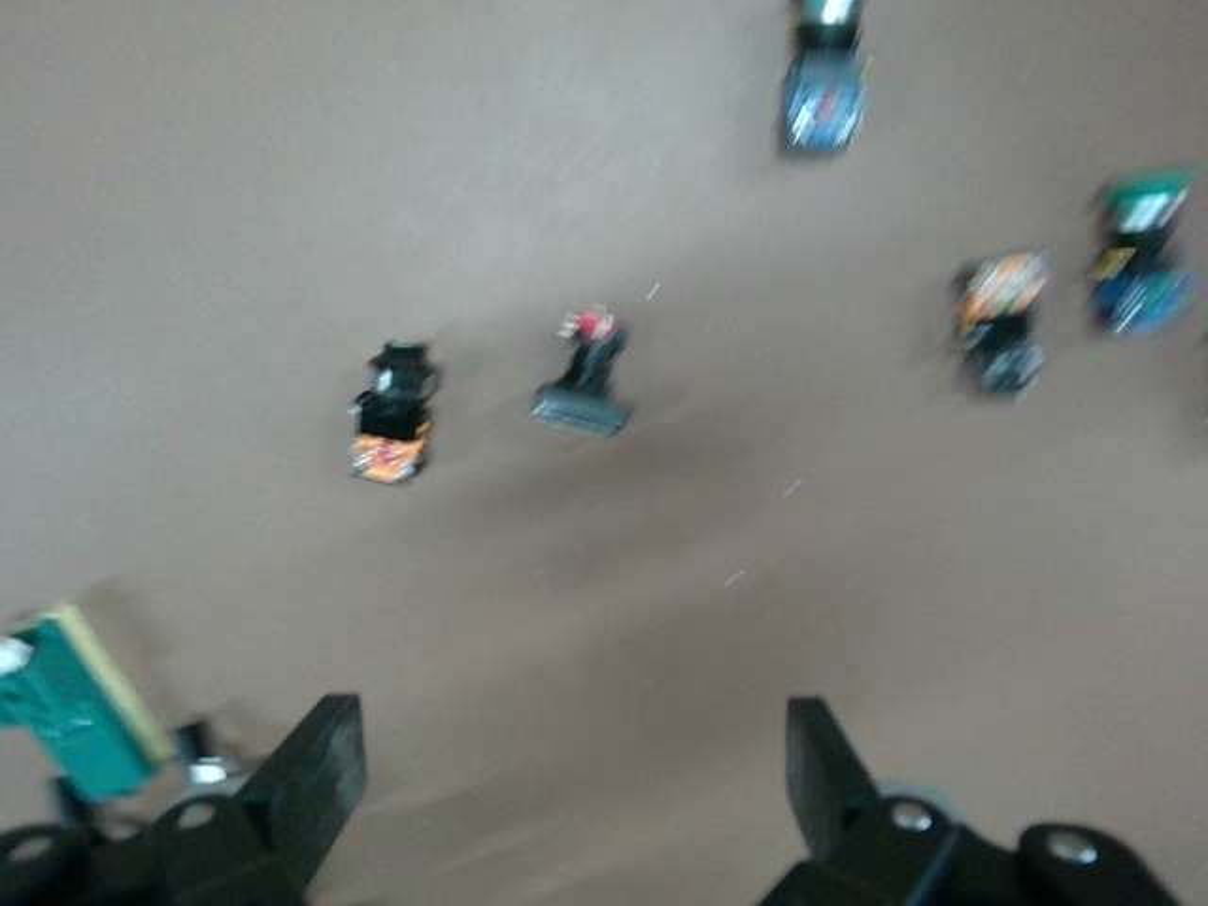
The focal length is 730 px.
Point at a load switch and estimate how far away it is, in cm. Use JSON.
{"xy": [76, 708], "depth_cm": 44.2}
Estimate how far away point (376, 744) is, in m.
0.488
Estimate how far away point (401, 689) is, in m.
0.477
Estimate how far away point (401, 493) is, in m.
0.440
